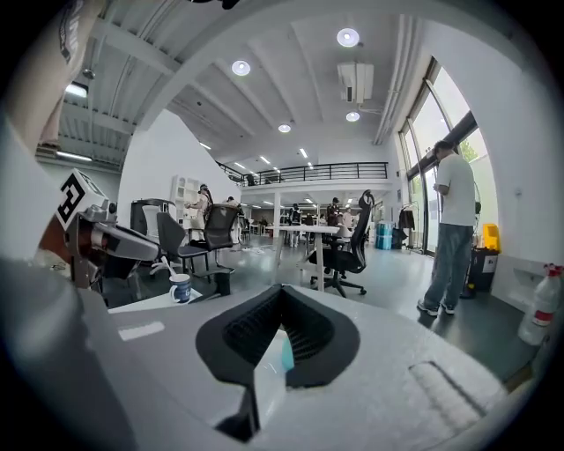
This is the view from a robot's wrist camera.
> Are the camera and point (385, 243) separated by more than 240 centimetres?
Yes
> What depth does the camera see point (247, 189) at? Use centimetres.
About 698 centimetres
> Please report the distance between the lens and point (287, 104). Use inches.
About 175 inches
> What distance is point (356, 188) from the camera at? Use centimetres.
About 506 centimetres
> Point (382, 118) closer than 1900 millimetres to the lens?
No
